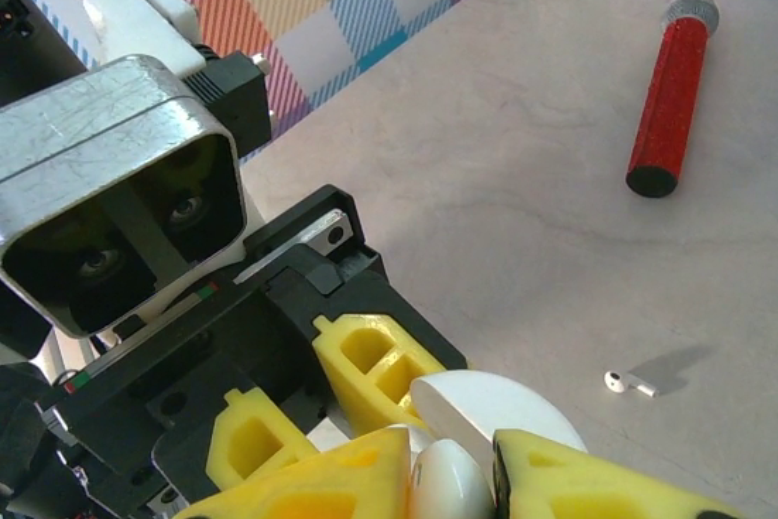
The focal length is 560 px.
closer: the white earbud near (617, 382) or the red cylinder near (655, 163)	white earbud
estimated width of the red cylinder near (655, 163) (cm)	4
